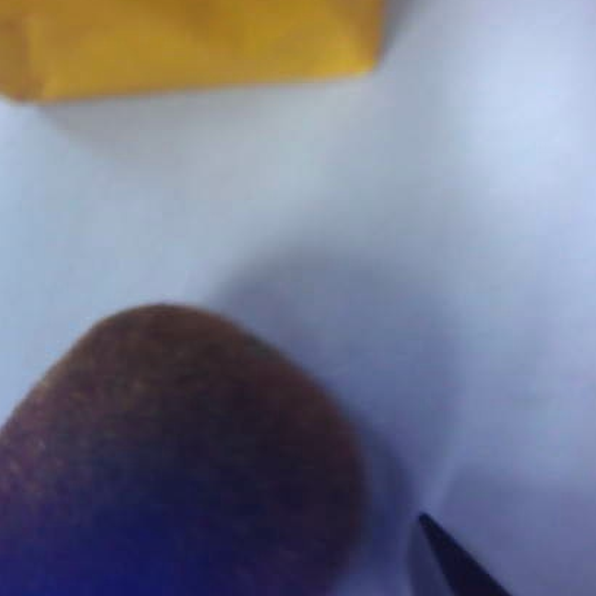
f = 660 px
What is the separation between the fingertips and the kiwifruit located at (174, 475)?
It's 0.012 m.

